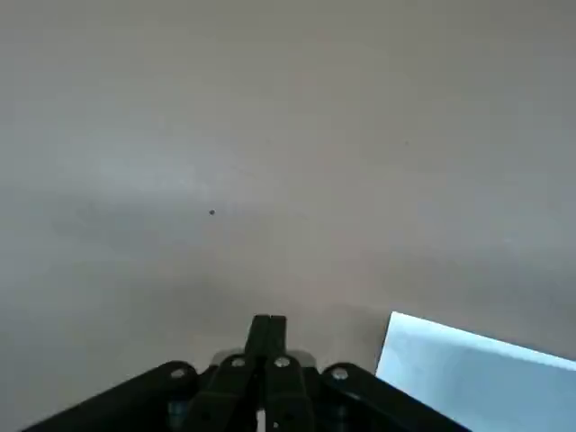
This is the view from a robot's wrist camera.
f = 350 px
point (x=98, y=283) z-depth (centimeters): 26.2
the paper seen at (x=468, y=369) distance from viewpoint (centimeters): 21.8
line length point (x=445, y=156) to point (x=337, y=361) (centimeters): 15.2
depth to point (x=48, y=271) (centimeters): 26.9
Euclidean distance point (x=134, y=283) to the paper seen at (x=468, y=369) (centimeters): 23.5
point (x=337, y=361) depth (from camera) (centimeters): 23.2
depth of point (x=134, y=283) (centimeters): 25.7
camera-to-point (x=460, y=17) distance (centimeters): 22.3
